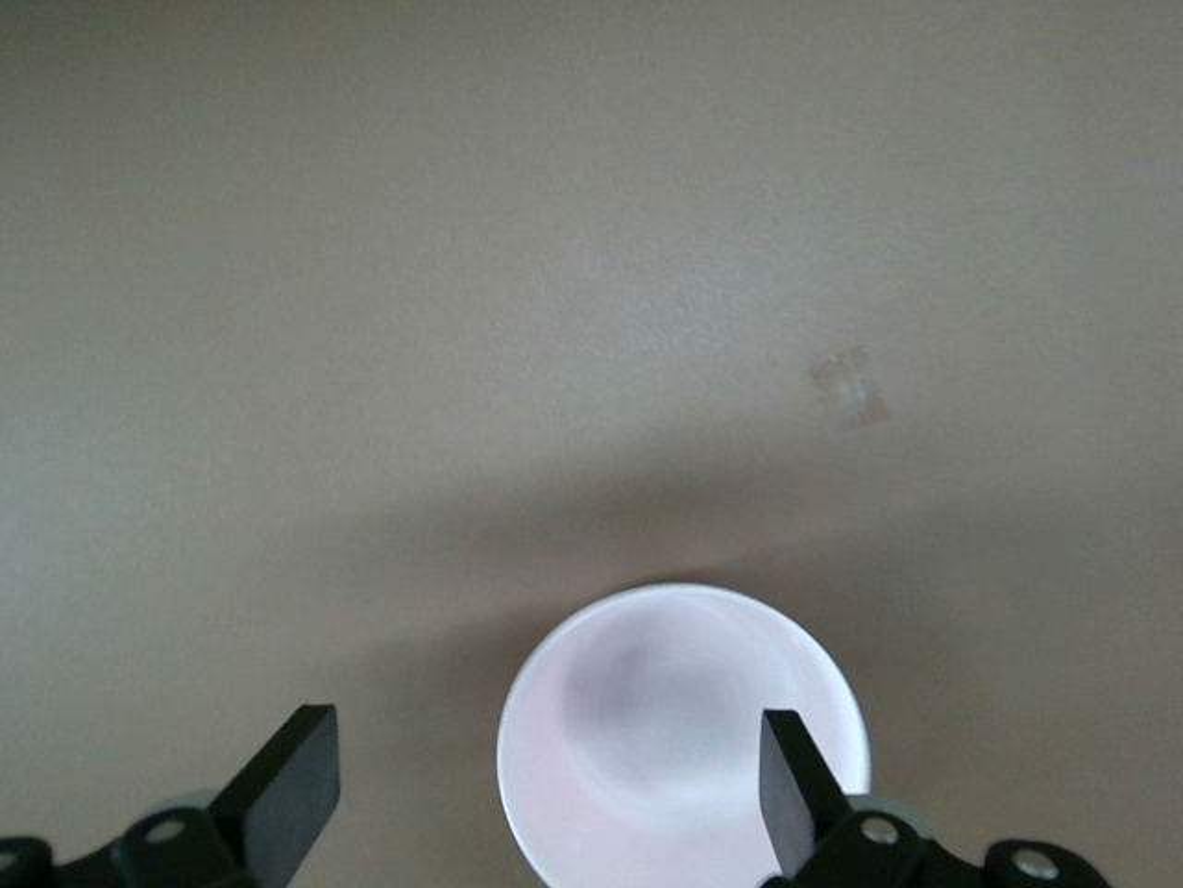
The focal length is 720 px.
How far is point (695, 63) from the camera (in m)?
0.26
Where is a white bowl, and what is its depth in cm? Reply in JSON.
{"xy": [631, 716], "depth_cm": 27.6}
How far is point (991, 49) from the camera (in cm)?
25.1
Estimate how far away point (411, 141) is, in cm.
26.5
